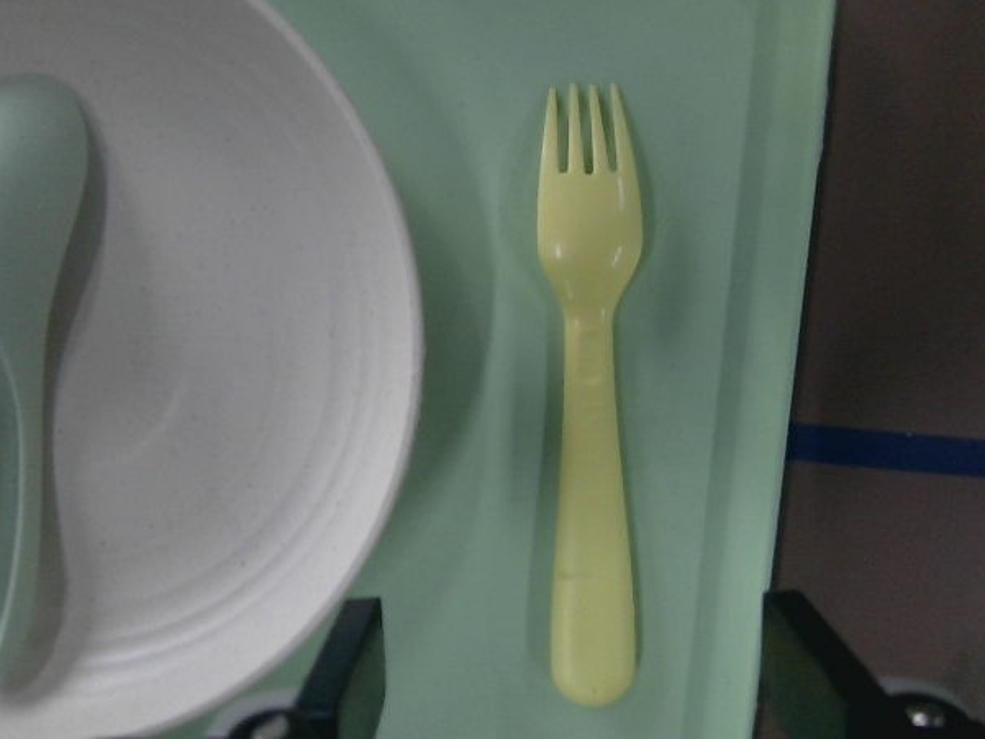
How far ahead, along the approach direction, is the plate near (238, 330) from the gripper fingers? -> Estimated 3.7 cm.
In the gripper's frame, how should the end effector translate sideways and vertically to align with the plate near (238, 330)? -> It's 8.2 cm left and 5.9 cm up.
